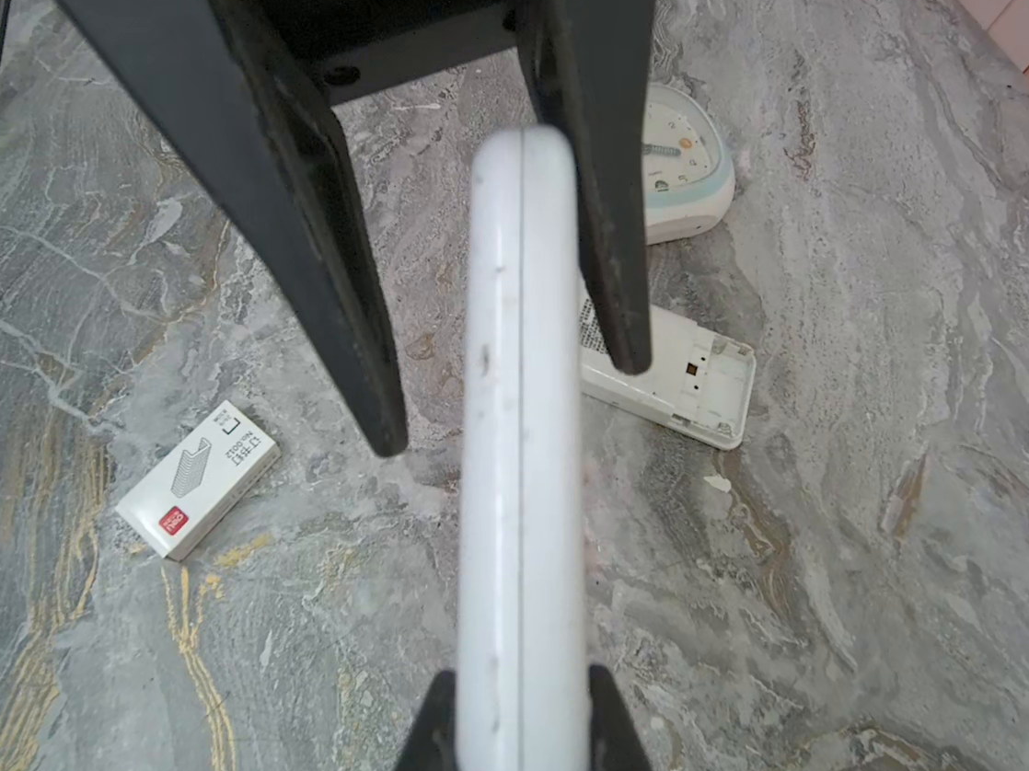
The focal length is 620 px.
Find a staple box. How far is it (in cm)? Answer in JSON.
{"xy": [196, 479], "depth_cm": 25.2}
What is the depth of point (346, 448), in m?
0.28
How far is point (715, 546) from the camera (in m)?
0.28
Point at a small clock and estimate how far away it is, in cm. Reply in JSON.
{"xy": [688, 191], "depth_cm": 32.7}
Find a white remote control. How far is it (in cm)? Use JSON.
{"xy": [519, 431], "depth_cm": 7.8}
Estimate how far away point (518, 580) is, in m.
0.07
